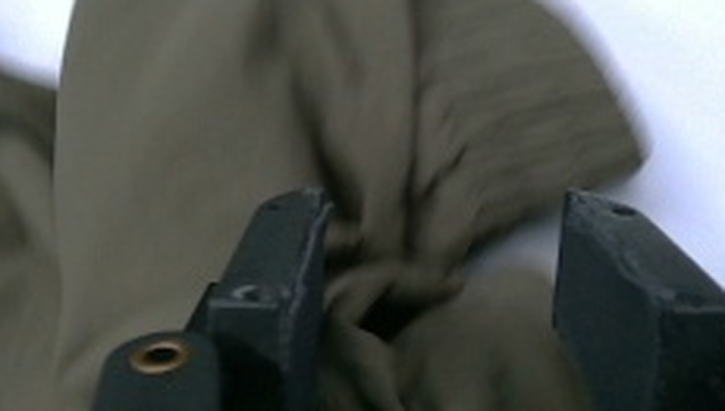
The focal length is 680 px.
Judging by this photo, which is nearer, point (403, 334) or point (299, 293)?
point (299, 293)

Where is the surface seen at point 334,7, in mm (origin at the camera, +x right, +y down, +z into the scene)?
(-9, -65, 224)

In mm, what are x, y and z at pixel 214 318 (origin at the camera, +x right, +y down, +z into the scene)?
(-16, 12, 73)

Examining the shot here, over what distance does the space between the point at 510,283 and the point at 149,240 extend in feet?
0.341

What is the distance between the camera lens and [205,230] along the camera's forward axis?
19.2 cm

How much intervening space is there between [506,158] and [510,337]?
5.7 cm

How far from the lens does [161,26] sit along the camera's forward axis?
22.2 centimetres

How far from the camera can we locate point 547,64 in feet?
0.740

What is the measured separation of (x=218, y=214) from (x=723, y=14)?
0.201m

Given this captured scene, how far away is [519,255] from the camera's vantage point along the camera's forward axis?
21.4 cm

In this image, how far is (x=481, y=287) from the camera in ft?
0.658

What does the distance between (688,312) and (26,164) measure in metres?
0.212

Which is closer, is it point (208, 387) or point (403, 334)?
point (208, 387)

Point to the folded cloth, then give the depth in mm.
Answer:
(230, 83), 205 mm

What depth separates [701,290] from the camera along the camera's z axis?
0.241 ft

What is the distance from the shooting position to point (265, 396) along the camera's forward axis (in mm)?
73

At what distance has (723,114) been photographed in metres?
0.230

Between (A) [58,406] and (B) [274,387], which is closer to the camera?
(B) [274,387]
